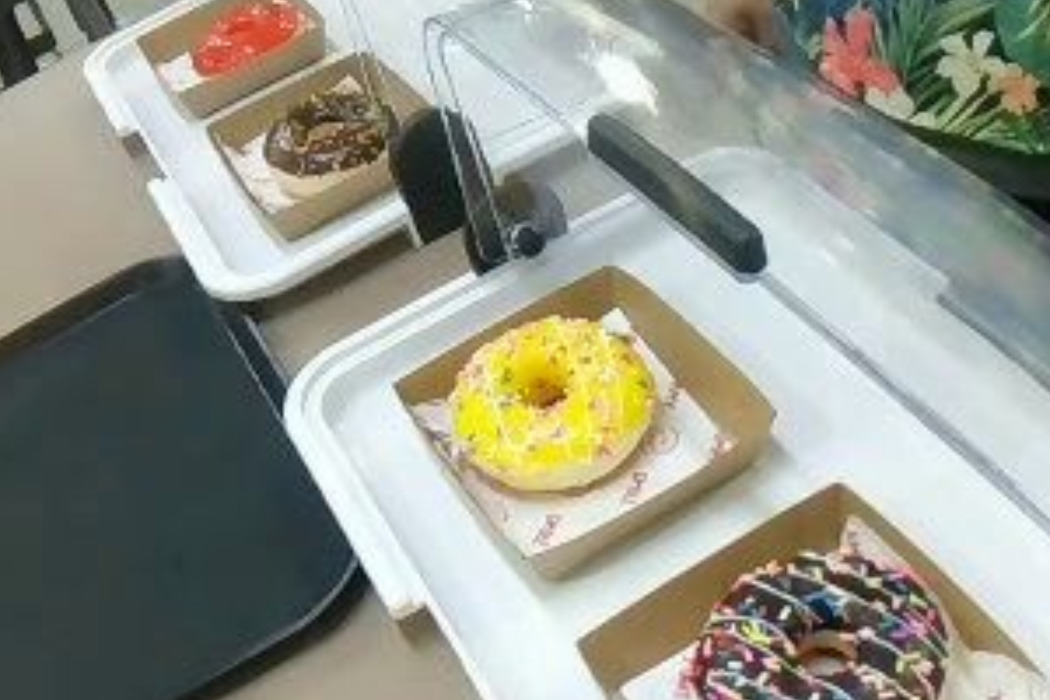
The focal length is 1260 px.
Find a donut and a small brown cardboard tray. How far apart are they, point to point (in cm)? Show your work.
Donut: pixel (554, 404), depth ≈ 58.6 cm
Small brown cardboard tray: pixel (740, 414), depth ≈ 54.5 cm
Gap in the image plane ≈ 7.9 cm
Depth gap = 58.6 − 54.5 = 4.1 cm
Total distance = √(gap in the image plane² + depth gap²) = √(7.9² + 4.1²) = 8.9 cm
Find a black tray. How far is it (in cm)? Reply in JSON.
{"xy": [96, 526], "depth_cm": 65.3}
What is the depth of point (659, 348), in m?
0.595
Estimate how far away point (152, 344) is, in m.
0.751
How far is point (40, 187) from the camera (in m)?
0.942
